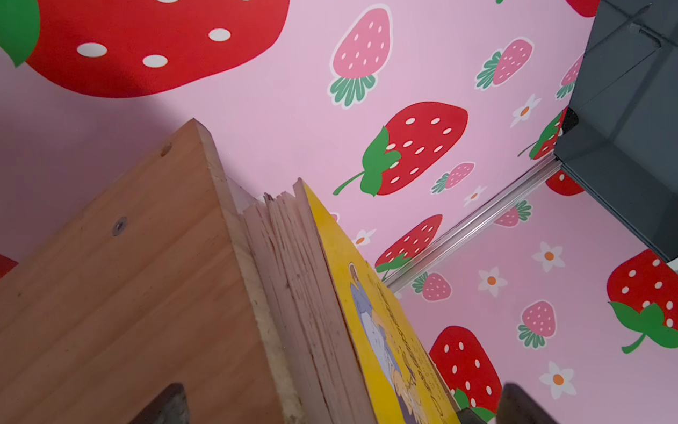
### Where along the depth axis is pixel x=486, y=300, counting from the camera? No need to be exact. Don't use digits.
Eighty-two centimetres

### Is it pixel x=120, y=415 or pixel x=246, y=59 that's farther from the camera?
Pixel x=246, y=59

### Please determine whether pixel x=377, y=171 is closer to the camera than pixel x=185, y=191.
No

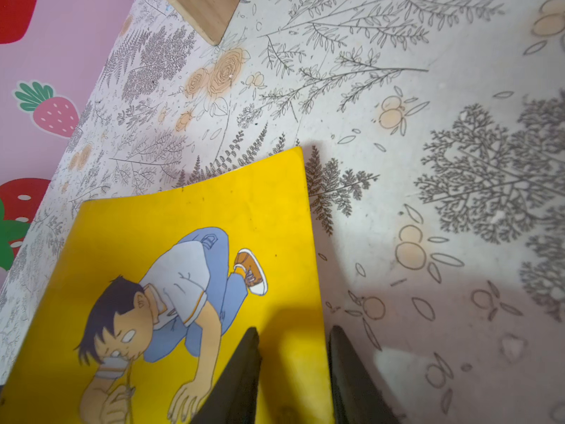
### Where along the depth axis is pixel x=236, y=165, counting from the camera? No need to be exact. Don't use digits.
Sixteen centimetres

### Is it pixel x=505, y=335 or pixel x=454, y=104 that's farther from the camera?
Pixel x=454, y=104

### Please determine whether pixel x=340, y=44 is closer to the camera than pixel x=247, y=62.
Yes

